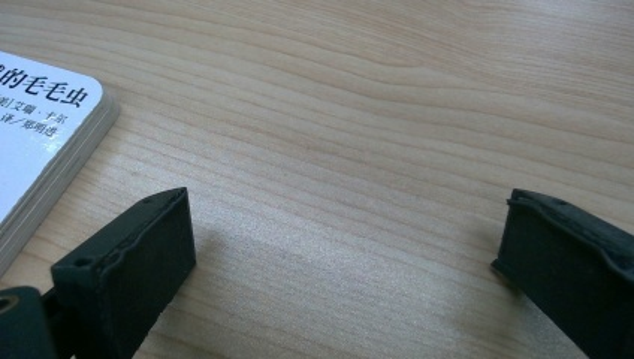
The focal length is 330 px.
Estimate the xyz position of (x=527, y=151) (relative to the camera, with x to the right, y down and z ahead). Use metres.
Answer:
(0.075, -0.010, 0.114)

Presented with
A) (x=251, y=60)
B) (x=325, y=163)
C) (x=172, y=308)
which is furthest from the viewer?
(x=251, y=60)

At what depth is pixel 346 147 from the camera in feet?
0.377

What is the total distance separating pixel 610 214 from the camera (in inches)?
4.07

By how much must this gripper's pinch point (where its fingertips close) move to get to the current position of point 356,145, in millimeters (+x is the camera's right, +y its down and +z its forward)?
(6, -20, 3)

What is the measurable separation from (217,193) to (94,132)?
5.0 centimetres

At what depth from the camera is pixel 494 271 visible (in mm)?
96

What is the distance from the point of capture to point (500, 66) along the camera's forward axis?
13.2 centimetres

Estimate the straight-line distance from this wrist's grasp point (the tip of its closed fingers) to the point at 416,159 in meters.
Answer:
0.030

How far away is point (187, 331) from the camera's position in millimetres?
89

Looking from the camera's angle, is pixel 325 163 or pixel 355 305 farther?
pixel 325 163

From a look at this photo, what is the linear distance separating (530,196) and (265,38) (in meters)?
0.117

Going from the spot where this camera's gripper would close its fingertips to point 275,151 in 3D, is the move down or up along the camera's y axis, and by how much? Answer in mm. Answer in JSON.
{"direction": "up", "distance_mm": 18}

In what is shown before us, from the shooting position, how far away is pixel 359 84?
0.128 m

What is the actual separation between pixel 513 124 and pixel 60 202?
16.0 cm

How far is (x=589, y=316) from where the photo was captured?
0.062 meters

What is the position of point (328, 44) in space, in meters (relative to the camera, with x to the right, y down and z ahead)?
(0.005, -0.058, 0.138)

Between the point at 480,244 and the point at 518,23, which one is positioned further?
the point at 518,23

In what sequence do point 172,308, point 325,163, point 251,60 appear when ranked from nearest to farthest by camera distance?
point 172,308
point 325,163
point 251,60

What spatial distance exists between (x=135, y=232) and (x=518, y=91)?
138 mm

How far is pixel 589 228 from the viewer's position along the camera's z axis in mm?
64

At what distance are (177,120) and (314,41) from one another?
66 millimetres

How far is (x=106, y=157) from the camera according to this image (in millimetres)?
113

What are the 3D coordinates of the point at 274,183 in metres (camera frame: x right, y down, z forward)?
(-0.014, 0.001, 0.109)

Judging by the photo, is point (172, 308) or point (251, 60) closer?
point (172, 308)

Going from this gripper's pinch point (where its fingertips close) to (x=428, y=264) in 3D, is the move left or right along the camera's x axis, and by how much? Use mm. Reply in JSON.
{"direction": "right", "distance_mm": 25}

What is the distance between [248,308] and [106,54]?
0.122 m
